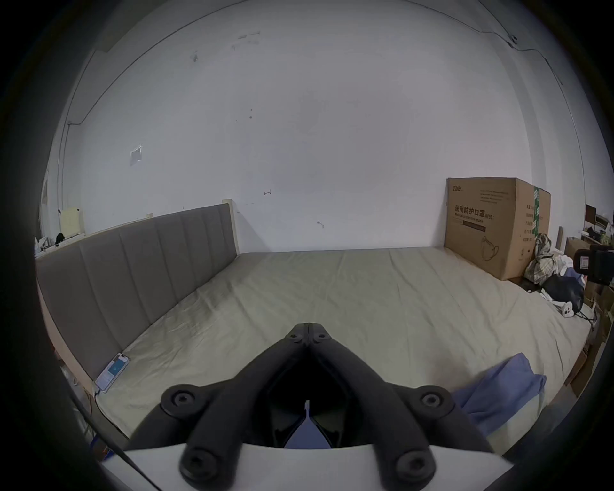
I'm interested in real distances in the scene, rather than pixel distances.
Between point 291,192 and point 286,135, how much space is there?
37.7 cm

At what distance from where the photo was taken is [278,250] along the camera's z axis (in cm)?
122.5

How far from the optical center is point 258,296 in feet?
2.151

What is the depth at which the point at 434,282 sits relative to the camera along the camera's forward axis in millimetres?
636

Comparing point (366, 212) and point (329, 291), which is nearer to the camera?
point (329, 291)

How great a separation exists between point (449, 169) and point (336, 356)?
4.741 ft

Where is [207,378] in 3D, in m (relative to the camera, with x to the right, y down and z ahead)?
(-0.226, 0.298, 0.296)

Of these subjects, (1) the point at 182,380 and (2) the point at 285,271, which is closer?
(1) the point at 182,380

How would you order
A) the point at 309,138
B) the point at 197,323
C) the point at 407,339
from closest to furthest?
the point at 407,339, the point at 197,323, the point at 309,138

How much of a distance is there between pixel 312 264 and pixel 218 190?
83.0cm

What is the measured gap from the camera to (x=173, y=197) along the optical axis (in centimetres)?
116.3

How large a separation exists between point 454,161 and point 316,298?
1333 mm

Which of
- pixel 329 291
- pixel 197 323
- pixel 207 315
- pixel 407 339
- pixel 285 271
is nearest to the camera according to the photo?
pixel 407 339

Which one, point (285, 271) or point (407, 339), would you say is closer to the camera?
point (407, 339)

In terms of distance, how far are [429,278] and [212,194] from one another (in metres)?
1.388

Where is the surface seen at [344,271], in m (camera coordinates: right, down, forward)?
(0.172, 0.118, 0.831)

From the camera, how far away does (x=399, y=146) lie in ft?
3.134

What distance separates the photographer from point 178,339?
404 millimetres

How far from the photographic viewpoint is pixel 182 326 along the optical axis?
0.464m

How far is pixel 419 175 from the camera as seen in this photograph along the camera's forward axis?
39.15 inches

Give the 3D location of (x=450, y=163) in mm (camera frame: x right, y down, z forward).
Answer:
(1016, -589, 932)

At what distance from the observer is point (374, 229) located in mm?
1128

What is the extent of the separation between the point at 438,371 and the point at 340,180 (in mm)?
1054
